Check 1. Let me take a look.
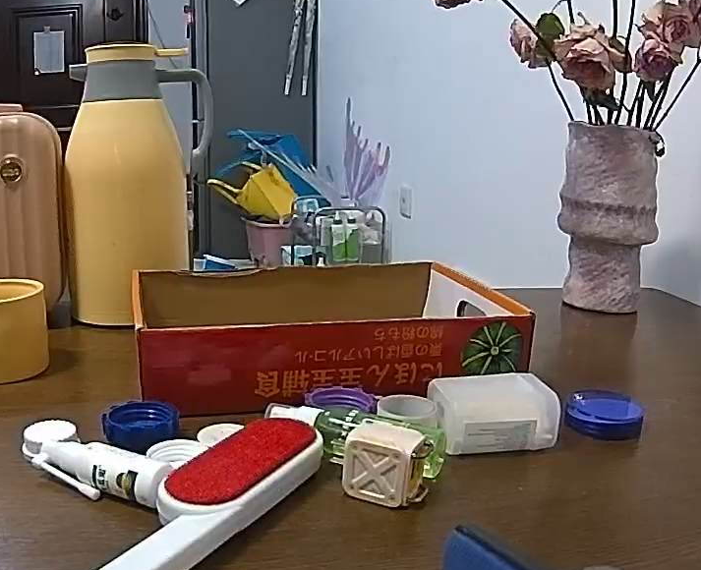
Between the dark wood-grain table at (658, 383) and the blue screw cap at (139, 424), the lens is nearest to the blue screw cap.
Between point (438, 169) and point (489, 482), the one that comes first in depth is point (489, 482).
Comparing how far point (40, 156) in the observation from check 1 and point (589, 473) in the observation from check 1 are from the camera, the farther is point (40, 156) in the observation from check 1.
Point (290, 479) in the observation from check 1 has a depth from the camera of 427mm.
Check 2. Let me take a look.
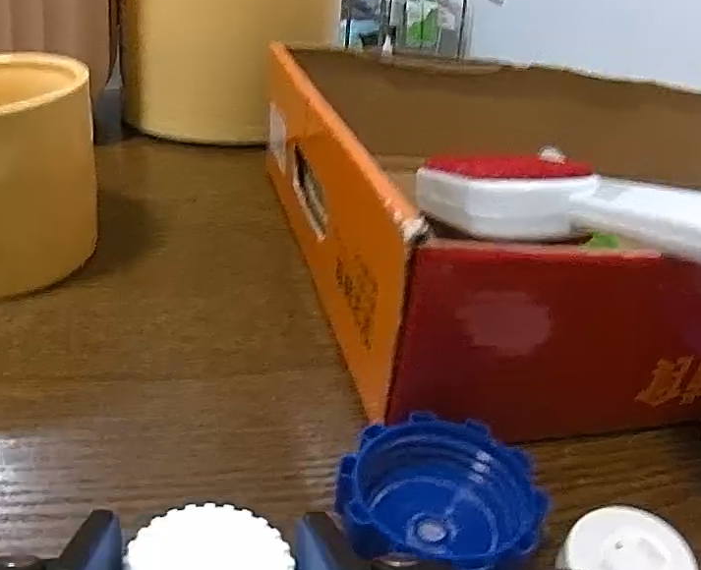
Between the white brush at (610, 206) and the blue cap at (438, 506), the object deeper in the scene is the white brush.
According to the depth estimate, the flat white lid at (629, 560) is 178mm from the camera.
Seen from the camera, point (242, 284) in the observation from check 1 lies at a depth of 768mm.
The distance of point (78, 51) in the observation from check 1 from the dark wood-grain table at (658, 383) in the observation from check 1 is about 4786mm.
